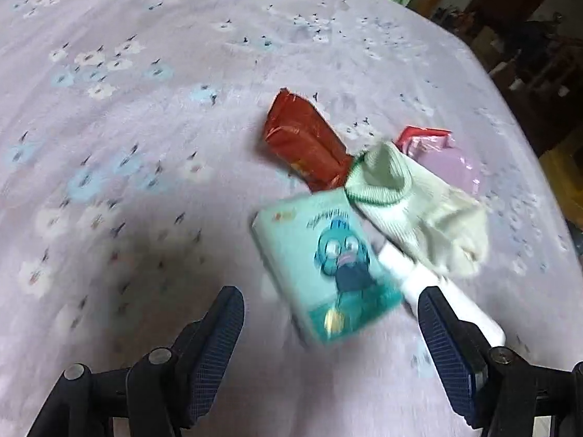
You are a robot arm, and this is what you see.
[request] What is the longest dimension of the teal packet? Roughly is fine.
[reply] 7 cm.
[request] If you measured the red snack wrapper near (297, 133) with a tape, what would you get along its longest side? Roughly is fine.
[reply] 6 cm.
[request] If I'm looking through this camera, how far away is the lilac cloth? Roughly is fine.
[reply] 14 cm.
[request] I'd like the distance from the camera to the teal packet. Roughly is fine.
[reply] 15 cm.
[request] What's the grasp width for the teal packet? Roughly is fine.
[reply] 5 cm.
